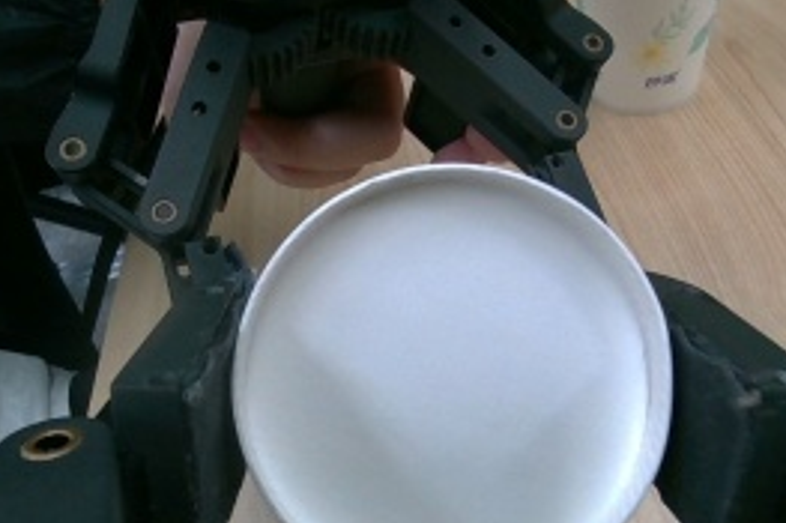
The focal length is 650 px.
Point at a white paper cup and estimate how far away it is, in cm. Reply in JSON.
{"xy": [452, 372], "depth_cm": 8.2}
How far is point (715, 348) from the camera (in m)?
0.07
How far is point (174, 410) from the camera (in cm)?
6.8
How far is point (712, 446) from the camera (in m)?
0.07
